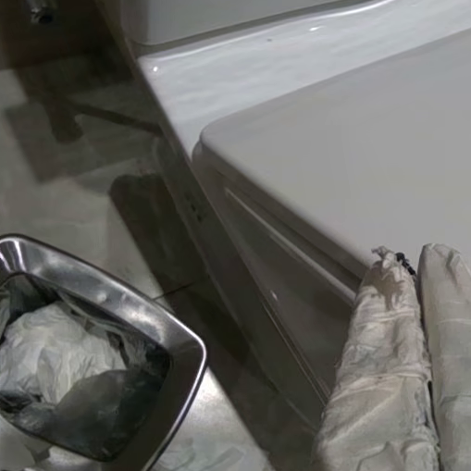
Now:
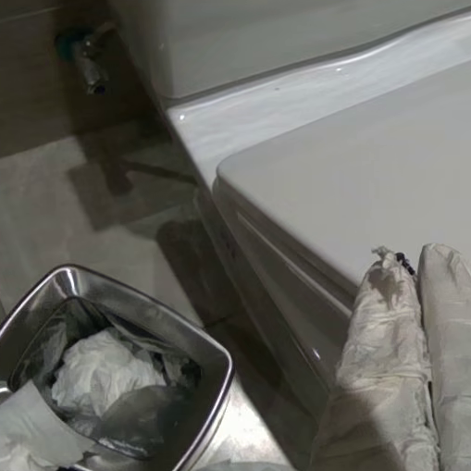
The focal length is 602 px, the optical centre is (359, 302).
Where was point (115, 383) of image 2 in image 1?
[66, 363]
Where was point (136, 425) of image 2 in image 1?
[94, 418]
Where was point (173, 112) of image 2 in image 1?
[146, 61]
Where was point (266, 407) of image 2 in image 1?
[231, 384]
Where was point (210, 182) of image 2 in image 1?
[189, 147]
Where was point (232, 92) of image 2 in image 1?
[216, 42]
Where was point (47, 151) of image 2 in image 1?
out of view
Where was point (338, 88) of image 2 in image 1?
[340, 44]
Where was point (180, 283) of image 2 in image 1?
[137, 245]
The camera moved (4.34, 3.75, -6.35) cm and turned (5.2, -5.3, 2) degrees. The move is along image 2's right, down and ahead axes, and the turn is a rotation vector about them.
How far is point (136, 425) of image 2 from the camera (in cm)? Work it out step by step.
Same point in image 1: (94, 418)
Lens distortion: small
Corrected for the turn = (94, 418) rotated by (-5.2, 5.3, -2) degrees = (158, 479)
Parallax in y = 479 - 425 = 54 px
Pixels from centre = 479 - 302 = 177 px
Depth = (focal length * move down - pixels from centre * move ahead) / parallax = (602 * 3.75 - 177 * (-6.35)) / 54 = (2257.5 - (-1123.95)) / 54 = 3381.45 / 54 = 62.6 cm
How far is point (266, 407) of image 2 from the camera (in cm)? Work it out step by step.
Same point in image 1: (231, 384)
Lens distortion: small
Corrected for the turn = (231, 384) rotated by (-5.2, 5.3, -2) degrees = (290, 442)
Parallax in y = 442 - 407 = 35 px
Pixels from centre = 442 - 302 = 140 px
Depth = (focal length * move down - pixels from centre * move ahead) / parallax = (602 * 3.75 - 140 * (-6.35)) / 35 = (2257.5 - (-889)) / 35 = 3146.5 / 35 = 89.9 cm
